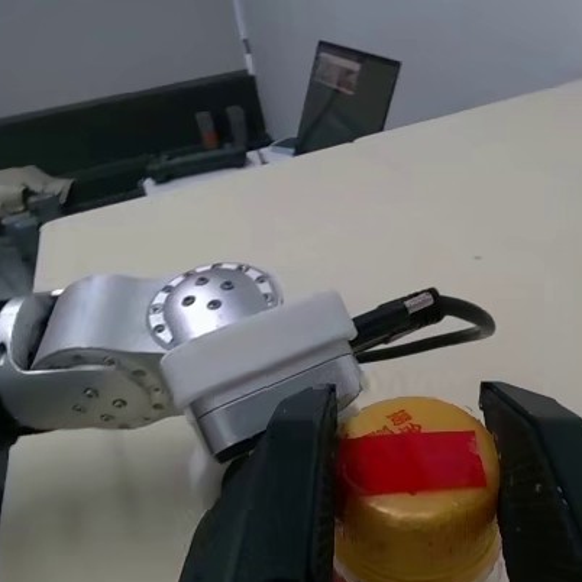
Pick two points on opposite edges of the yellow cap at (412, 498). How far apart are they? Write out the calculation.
True size ≈ 2.3 cm
Endpoints: (343, 498), (495, 498)
Apparent size = 495 - 343 = 152 px
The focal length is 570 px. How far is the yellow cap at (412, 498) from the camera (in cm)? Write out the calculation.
Distance from the camera = focal length × true size / apparent size = 570 × 2.3 / 152 = 8.6 cm
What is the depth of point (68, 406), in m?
0.221
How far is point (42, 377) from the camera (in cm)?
21.1
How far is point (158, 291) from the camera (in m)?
0.235
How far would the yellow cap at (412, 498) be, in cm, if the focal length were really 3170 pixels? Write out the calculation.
Distance from the camera = focal length × true size / apparent size = 3170 × 2.3 / 152 = 48.0 cm
